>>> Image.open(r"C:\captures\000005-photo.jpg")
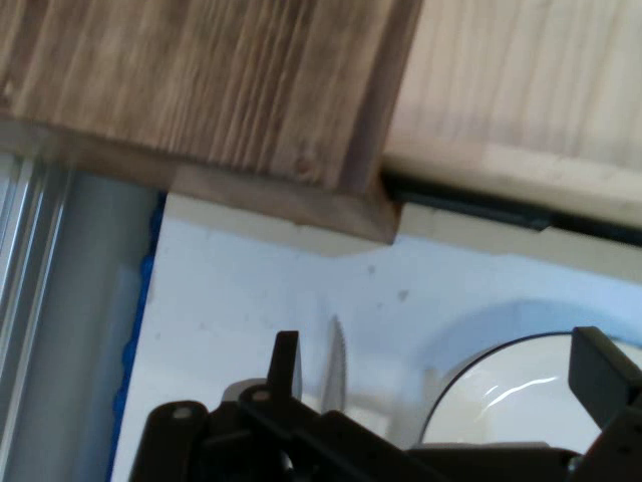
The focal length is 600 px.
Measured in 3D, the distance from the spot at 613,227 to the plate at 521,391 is 11.4 centimeters.
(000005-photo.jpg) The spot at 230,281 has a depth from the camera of 43.1 centimeters.
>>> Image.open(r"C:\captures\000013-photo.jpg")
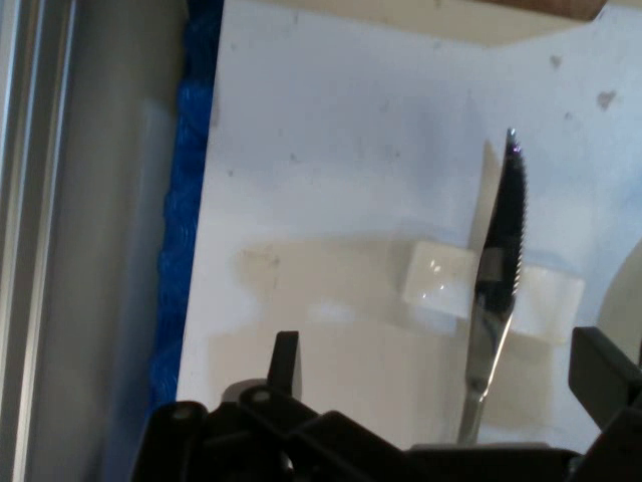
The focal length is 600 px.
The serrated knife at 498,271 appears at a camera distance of 26.7 centimeters.
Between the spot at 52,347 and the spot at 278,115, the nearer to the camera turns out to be the spot at 278,115.
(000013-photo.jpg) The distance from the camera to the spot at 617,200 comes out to 27.0 centimeters.
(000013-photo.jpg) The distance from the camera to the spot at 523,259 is 28.0 centimeters.
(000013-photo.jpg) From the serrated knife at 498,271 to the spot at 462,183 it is 4.6 centimeters.
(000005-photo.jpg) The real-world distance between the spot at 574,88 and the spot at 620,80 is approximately 2.8 centimeters.
